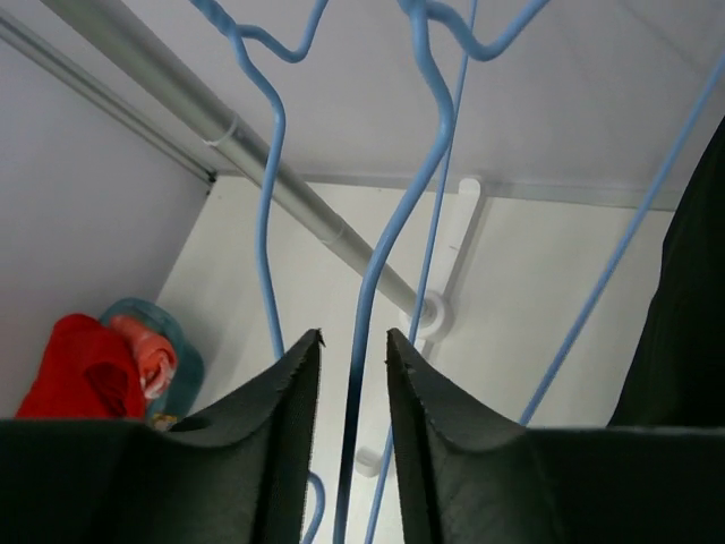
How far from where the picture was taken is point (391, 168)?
0.630 metres

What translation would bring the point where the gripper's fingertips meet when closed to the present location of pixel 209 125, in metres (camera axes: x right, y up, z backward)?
(-0.068, 0.090, -0.057)

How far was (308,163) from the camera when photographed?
28.42 inches

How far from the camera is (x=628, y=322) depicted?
1.388 feet

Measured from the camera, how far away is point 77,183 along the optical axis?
29.78 inches

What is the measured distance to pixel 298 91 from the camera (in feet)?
1.770

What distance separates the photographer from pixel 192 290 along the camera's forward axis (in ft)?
2.585

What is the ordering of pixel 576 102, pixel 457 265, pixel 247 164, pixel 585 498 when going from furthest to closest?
pixel 457 265 → pixel 576 102 → pixel 247 164 → pixel 585 498

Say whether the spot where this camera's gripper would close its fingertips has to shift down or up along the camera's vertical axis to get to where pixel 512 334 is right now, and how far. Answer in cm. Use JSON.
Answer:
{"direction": "down", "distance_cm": 4.3}

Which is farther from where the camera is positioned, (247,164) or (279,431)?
(247,164)

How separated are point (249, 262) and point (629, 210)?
0.544m

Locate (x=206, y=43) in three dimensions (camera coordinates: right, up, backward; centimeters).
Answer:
(-18.2, 27.2, -51.5)

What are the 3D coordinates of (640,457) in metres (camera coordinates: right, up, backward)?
(0.021, -0.013, -0.032)

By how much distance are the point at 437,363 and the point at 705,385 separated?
0.349 metres

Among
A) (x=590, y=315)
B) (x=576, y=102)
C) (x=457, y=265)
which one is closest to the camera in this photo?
(x=576, y=102)

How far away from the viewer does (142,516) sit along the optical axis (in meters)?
0.034

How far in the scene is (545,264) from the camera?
0.486 metres

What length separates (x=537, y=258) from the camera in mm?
492

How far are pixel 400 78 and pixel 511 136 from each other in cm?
13.3

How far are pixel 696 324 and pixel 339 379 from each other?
0.433m

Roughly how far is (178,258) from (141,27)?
73.4 centimetres

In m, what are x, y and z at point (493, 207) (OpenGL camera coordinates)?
(0.161, 0.083, -0.545)

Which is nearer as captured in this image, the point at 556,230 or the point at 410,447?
the point at 410,447

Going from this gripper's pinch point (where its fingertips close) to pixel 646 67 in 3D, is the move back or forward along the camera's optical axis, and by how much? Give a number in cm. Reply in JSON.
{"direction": "forward", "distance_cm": 18.6}

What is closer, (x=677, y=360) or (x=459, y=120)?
(x=677, y=360)

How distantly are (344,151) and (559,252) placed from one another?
1.058 feet

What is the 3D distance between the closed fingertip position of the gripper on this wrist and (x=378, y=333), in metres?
0.413
